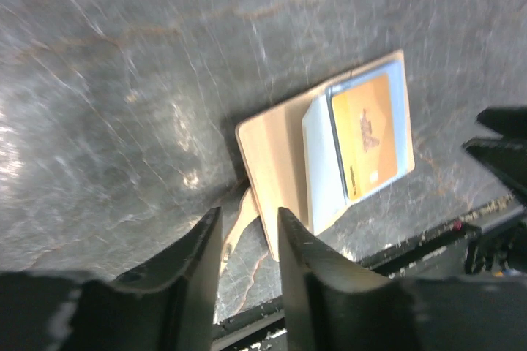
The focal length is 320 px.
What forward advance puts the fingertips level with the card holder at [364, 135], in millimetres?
93

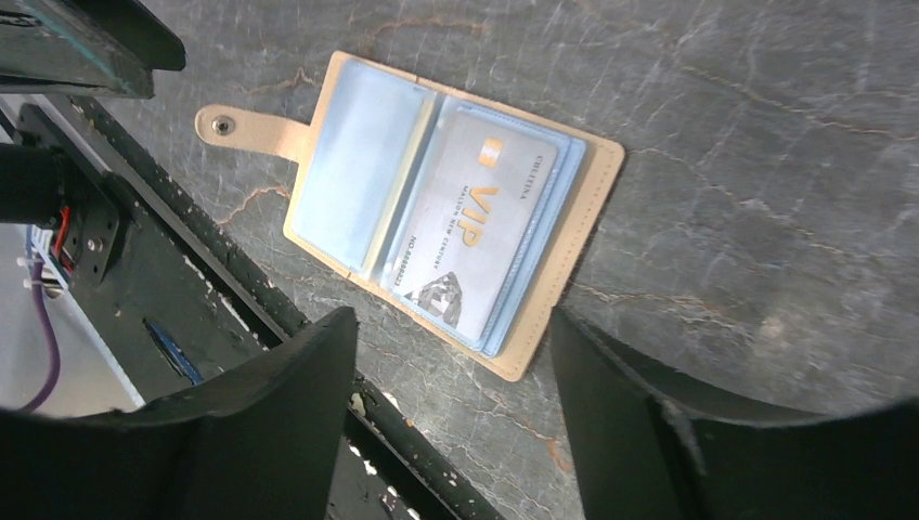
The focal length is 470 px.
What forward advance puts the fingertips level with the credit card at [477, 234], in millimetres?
52

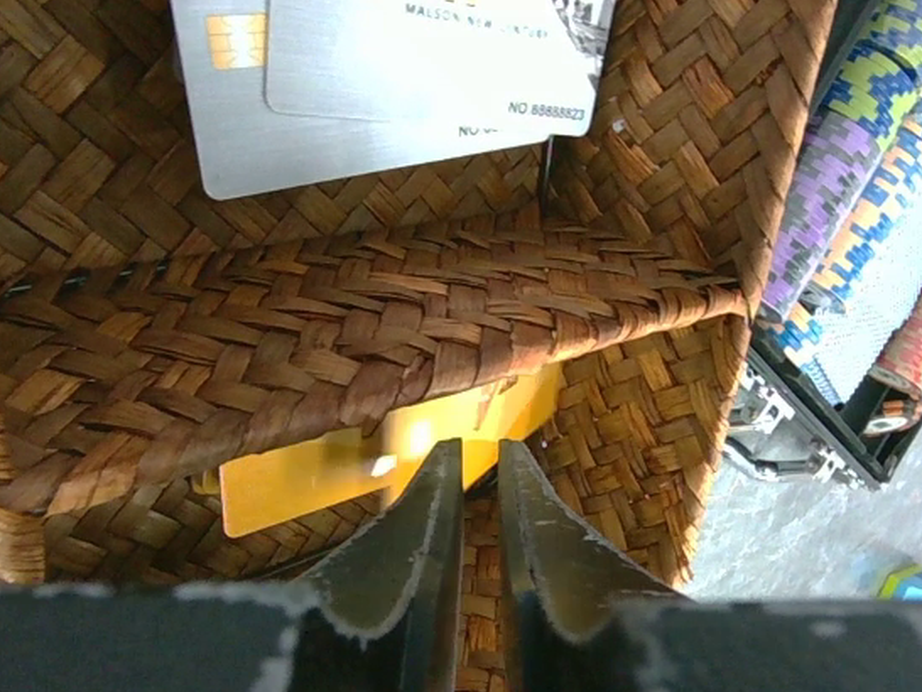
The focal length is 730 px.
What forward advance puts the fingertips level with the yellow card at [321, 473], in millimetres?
9

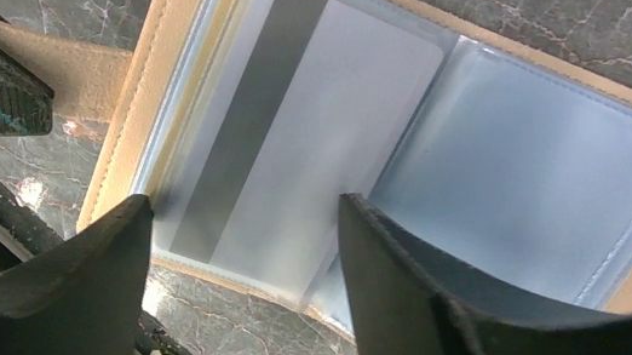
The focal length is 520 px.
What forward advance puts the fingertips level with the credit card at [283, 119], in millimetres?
16

